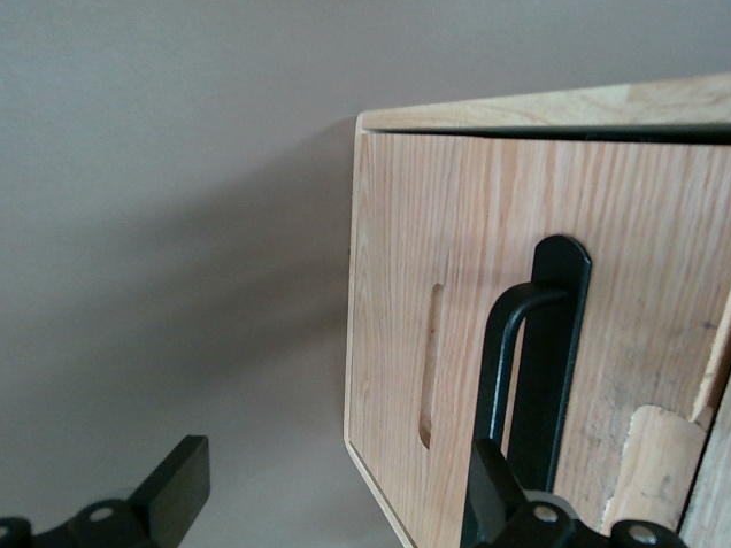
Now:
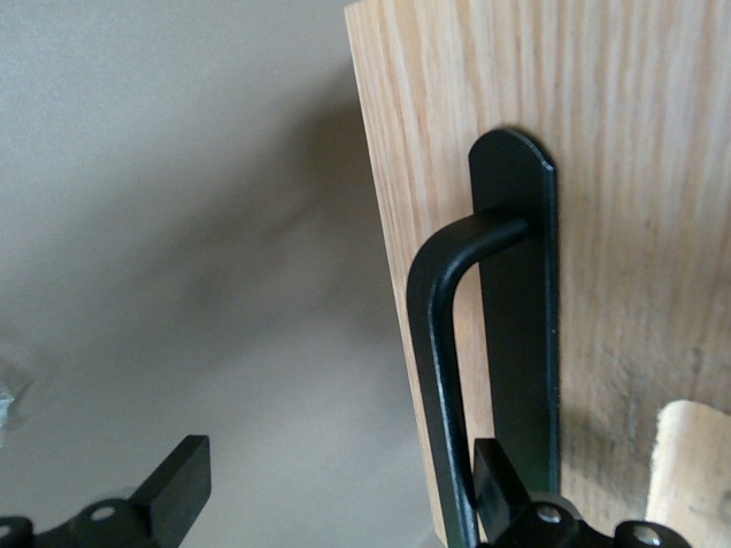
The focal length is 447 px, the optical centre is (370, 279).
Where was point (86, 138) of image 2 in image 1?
[9, 167]
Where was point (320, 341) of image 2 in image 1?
[198, 400]
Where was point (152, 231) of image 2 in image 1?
[50, 261]
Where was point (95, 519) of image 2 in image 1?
on the gripper
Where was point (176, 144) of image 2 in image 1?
[96, 190]
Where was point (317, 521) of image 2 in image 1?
out of view
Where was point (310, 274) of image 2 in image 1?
[202, 333]
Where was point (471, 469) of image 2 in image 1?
on the gripper
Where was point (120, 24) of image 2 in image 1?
[70, 83]
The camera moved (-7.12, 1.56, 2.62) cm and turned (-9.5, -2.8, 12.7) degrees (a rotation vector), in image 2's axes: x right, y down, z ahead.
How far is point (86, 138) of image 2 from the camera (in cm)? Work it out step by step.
Same point in image 1: (9, 167)
Lens distortion: small
Corrected for the turn = (9, 167) rotated by (9.5, 2.8, -12.7) degrees = (6, 173)
Disparity in x = 6 − 86 = -80 px
Pixels from centre = 6 − 370 = -364 px
Depth = (focal length × move right − pixels from centre × move ahead) ÷ disparity = (447 × (-7.12) − (-364) × 2.62) ÷ (-80) = (-3182.64 − (-953.68)) ÷ (-80) = -2228.96 ÷ (-80) = 27.9 cm
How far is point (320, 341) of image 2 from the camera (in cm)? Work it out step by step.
Same point in image 1: (198, 400)
Lens distortion: small
Corrected for the turn = (198, 400) rotated by (9.5, 2.8, -12.7) degrees = (249, 353)
Disparity in x = 249 − 320 = -71 px
Pixels from centre = 249 − 370 = -121 px
Depth = (focal length × move right − pixels from centre × move ahead) ÷ disparity = (447 × (-7.12) − (-121) × 2.62) ÷ (-71) = (-3182.64 − (-317.02)) ÷ (-71) = -2865.62 ÷ (-71) = 40.4 cm
